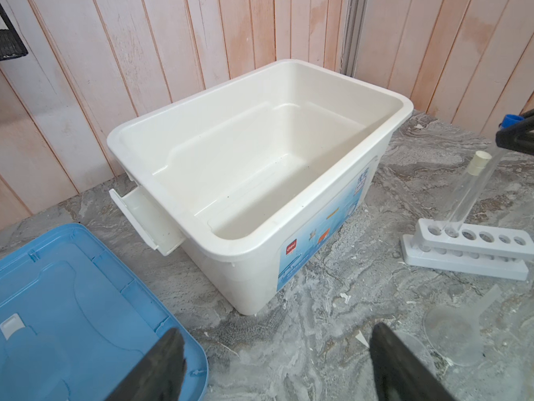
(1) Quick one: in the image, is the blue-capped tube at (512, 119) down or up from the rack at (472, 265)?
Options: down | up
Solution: up
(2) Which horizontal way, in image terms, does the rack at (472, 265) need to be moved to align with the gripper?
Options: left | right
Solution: left
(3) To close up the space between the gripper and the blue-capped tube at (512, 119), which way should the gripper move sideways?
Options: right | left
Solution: right
